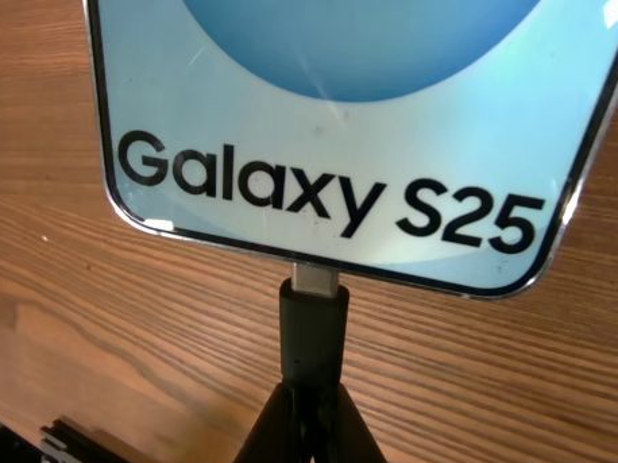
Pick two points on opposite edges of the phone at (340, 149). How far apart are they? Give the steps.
Actual span ≈ 6.9 cm
Endpoints: (103, 149), (597, 149)
Apparent span = 597 − 103 = 494 px
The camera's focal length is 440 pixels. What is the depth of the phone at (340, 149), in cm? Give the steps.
Distance = focal length × actual span / apparent span = 440 × 6.9 / 494 = 6.1 cm
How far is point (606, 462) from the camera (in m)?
0.211
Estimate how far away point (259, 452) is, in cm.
6.3
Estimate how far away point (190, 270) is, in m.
0.325
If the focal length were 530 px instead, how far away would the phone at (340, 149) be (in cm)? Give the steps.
Distance = focal length × actual span / apparent span = 530 × 6.9 / 494 = 7.4 cm
